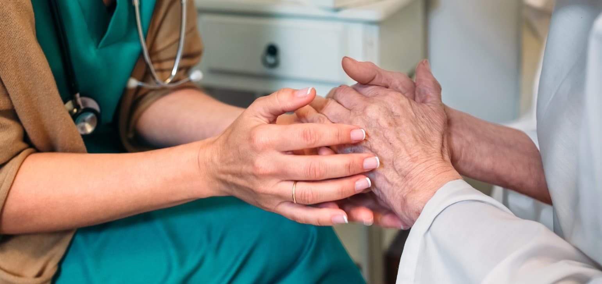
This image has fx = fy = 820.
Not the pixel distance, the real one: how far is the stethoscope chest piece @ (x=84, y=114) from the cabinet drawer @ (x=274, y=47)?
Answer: 49.5 centimeters.
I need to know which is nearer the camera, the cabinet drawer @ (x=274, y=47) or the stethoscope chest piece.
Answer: The stethoscope chest piece.
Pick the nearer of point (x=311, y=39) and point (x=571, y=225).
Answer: Point (x=571, y=225).
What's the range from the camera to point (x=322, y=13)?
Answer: 136.9 centimeters.
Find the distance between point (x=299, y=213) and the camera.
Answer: 93.3 centimeters.
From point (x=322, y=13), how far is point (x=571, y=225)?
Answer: 63.3 centimeters.
